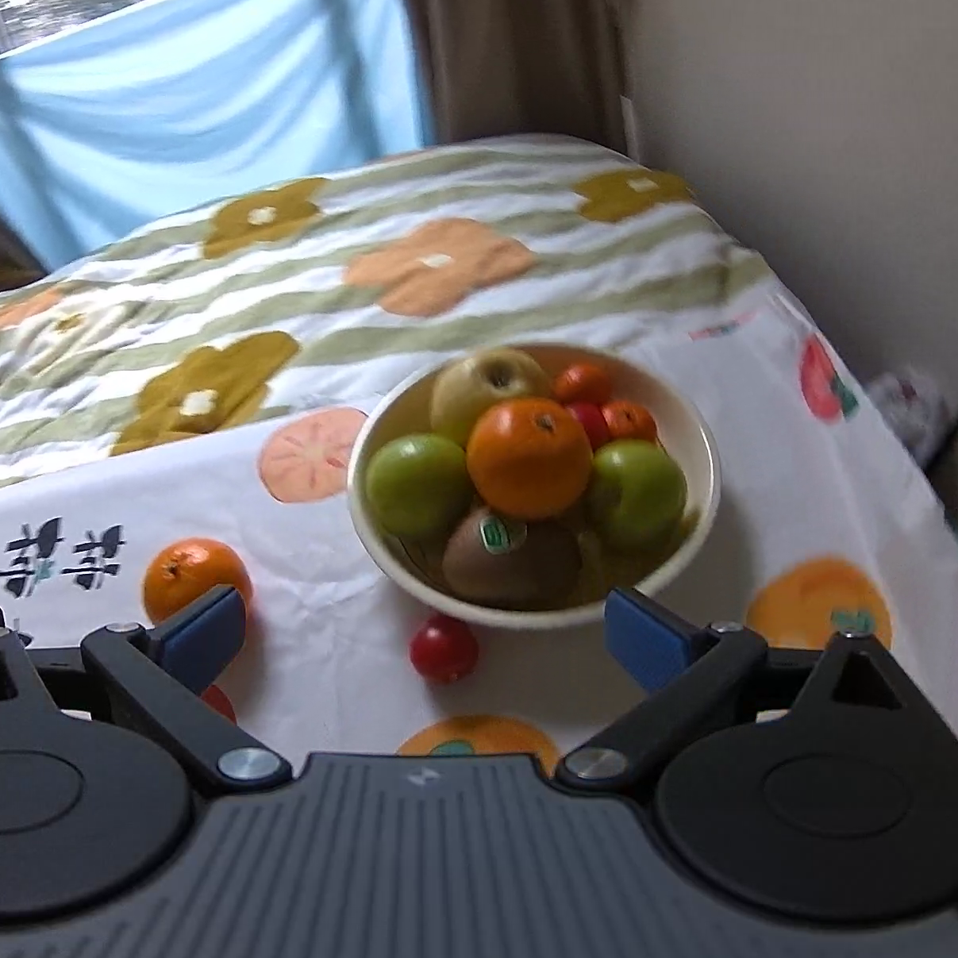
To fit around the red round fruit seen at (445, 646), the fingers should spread 3 cm.
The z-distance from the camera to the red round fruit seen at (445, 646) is 26 cm.
